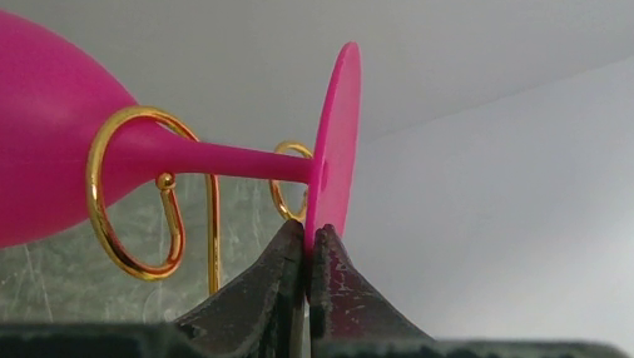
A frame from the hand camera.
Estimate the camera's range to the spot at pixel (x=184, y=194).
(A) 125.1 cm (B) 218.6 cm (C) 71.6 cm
C
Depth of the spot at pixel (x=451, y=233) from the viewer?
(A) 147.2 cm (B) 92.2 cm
B
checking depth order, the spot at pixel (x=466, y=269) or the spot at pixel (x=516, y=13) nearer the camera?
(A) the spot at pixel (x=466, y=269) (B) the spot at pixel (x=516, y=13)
B
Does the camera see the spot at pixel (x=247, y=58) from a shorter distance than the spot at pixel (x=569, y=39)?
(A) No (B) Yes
B
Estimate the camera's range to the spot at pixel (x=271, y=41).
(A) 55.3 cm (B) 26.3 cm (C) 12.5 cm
A
